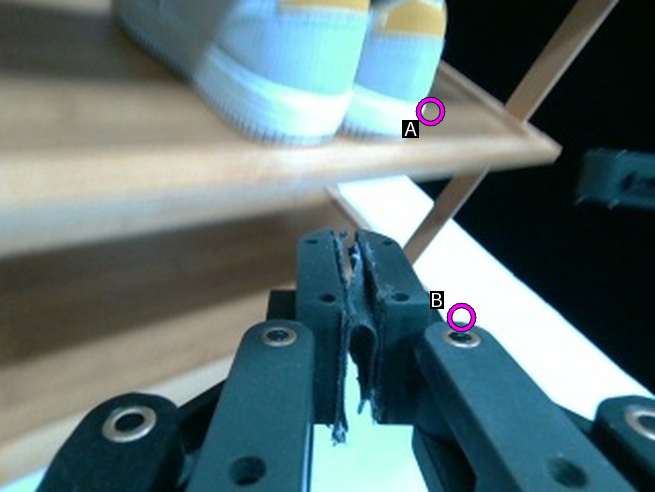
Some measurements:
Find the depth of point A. About 0.304 m from the camera.
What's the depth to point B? 0.469 m or so.
